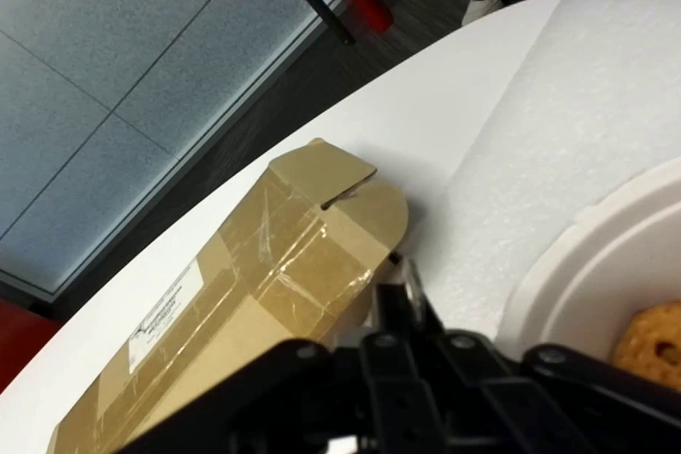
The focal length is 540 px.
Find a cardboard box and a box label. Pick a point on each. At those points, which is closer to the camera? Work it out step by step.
Cardboard box: at (273, 286), depth ≈ 26.8 cm
Box label: at (168, 308), depth ≈ 35.6 cm
Compare the depths: 26.8 < 35.6
Closer to the camera: cardboard box
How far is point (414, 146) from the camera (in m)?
0.35
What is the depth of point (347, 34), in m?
0.64
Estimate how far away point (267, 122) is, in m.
2.28
